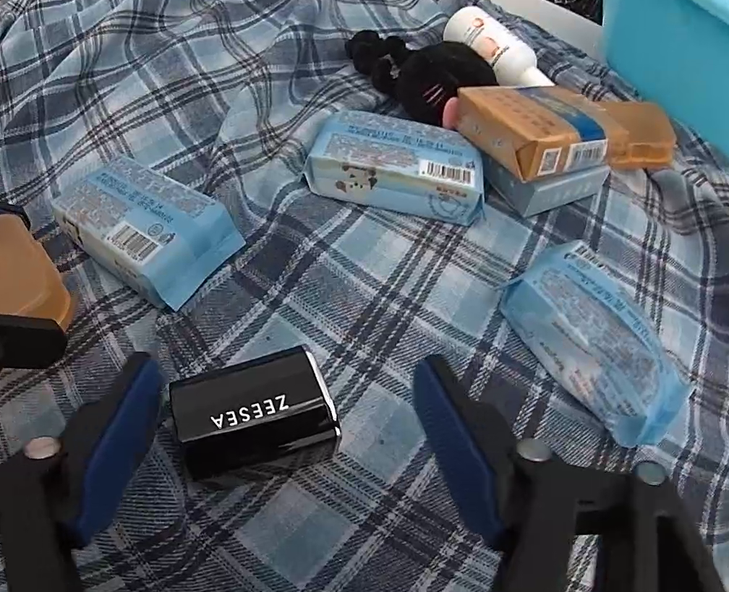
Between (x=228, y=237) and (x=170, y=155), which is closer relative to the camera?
(x=228, y=237)

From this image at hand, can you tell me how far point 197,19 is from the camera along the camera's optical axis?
0.254m

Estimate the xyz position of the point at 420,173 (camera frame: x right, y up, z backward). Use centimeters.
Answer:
(2.4, 4.9, -17.6)

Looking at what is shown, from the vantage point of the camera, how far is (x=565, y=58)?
0.947 feet

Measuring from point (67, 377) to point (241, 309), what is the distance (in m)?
0.070

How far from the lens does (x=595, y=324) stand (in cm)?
14.0

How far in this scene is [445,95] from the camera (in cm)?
20.0

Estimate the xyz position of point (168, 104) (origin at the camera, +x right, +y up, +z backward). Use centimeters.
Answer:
(-10.3, 10.3, -20.6)

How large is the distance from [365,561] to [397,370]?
6.4cm

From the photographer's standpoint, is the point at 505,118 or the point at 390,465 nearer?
the point at 390,465

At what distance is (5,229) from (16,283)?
1.25 inches

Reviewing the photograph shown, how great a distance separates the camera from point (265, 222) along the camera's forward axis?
0.587ft

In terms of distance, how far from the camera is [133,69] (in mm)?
215

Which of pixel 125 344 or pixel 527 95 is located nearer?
pixel 125 344

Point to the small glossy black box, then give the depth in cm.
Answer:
(253,413), 10.7 cm

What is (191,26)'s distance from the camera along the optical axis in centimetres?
24.3

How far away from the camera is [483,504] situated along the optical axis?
0.239 ft

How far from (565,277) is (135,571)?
162mm
